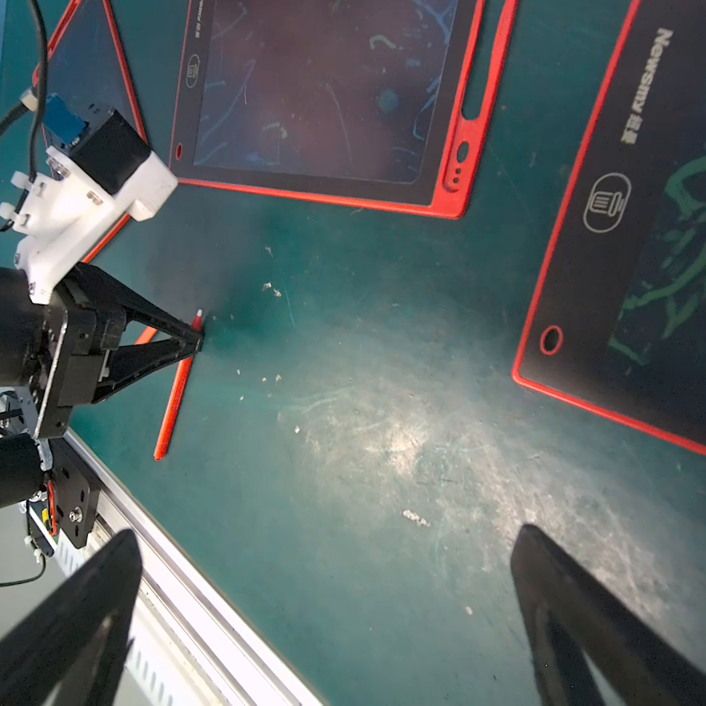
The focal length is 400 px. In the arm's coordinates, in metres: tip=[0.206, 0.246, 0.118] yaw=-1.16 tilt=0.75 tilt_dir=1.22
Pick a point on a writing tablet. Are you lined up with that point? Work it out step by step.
Writing tablet: at (321, 92)
Where the gripper would land if lowered straight down: (460, 456)
Offset right in the image ≈ -0.075 m
Offset up in the image ≈ 0.182 m
Image right, in the arm's axes = (cos(yaw), sin(yaw)) = (cos(-1.16), sin(-1.16)) = (0.399, -0.917)
Image up, in the arm's axes = (-sin(yaw), cos(yaw)) = (0.917, 0.399)
Move = offset right × image right + offset up × image up = -0.075 × (0.399, -0.917) + 0.182 × (0.917, 0.399) = (0.137, 0.141) m
Target = tip + move = (0.206, 0.246) + (0.137, 0.141) = (0.343, 0.387) m
Distance to move = √(0.137² + 0.141²) = 0.197 m
Lined up (within 0.02 m)? 0.197 ≥ 0.02, so no
